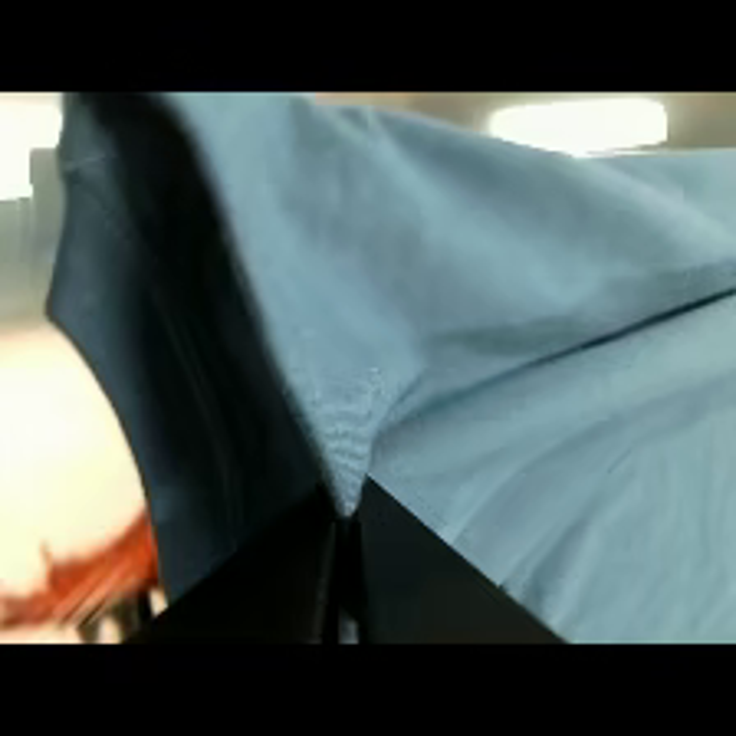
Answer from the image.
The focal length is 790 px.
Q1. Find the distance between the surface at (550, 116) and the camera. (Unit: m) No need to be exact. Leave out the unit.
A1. 0.29

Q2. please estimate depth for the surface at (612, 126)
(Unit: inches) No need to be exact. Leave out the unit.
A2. 12

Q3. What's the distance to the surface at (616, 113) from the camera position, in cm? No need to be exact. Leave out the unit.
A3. 31

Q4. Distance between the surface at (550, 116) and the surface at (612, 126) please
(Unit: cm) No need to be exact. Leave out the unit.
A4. 4

